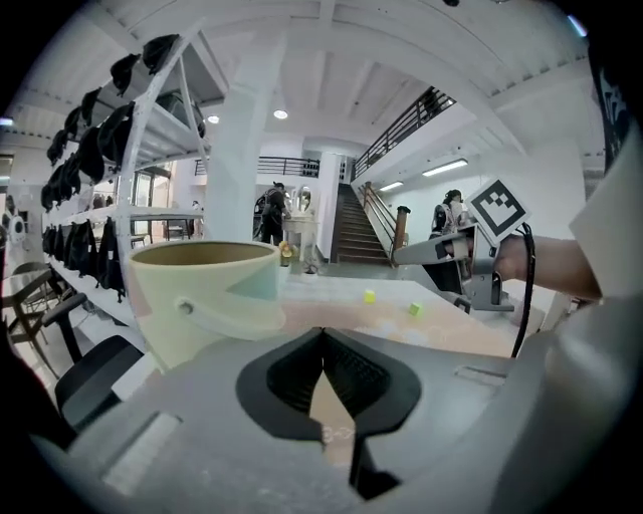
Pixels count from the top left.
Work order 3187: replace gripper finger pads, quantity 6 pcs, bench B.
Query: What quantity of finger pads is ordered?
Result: The work order lists 6 pcs.
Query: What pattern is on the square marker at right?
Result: A black and white checkered pattern.
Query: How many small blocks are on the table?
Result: Two blocks.
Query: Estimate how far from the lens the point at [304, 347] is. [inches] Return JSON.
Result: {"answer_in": 3.2}
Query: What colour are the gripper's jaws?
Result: The gripper's jaws are black.
